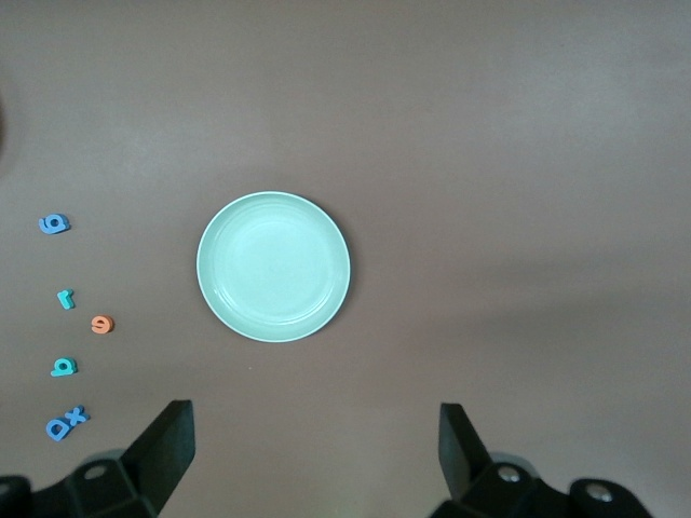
According to the wrist camera, the green plate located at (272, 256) sits relative to the claw's center line at 2.0 cm up.
The axial distance from the jaws to the green plate is 40.1 cm.
